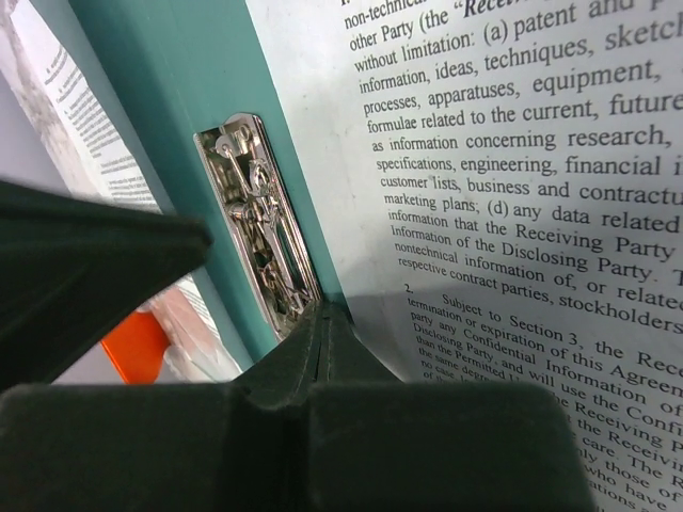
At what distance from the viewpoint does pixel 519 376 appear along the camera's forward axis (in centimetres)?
9.3

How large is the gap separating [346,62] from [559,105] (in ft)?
0.149

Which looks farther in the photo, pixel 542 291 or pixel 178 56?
pixel 178 56

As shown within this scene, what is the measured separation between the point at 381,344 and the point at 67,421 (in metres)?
0.102

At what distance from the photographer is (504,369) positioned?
9.5cm

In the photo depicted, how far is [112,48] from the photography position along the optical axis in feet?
0.594

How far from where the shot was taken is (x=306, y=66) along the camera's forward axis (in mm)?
98

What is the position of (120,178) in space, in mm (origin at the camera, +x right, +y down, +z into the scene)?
(-140, -50, 259)

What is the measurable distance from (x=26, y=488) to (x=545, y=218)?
0.246ft

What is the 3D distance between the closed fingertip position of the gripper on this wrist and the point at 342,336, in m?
0.040

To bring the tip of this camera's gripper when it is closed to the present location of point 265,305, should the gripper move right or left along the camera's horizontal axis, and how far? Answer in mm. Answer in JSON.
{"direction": "left", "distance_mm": 27}

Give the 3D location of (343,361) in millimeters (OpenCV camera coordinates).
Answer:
(0, 23, 92)

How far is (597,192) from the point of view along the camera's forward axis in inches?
2.55

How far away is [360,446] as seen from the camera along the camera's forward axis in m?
0.031

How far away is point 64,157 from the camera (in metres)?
0.369

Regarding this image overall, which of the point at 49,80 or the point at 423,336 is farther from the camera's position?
the point at 49,80

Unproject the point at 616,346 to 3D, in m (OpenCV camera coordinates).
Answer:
(0.050, 0.016, 0.076)

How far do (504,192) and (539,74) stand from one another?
0.066 feet

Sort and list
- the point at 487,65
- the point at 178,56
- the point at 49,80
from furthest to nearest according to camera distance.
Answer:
the point at 49,80 > the point at 178,56 > the point at 487,65

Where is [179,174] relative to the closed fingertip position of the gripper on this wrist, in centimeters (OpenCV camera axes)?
(-6.9, -5.8, 4.1)

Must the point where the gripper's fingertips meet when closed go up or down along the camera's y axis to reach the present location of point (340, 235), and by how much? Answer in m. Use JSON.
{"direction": "up", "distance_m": 0.026}

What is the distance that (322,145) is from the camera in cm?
10.6

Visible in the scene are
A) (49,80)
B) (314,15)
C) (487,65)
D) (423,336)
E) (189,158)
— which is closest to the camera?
(487,65)

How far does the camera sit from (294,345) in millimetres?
103

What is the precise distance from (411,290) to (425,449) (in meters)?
0.077

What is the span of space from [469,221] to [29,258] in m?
0.109
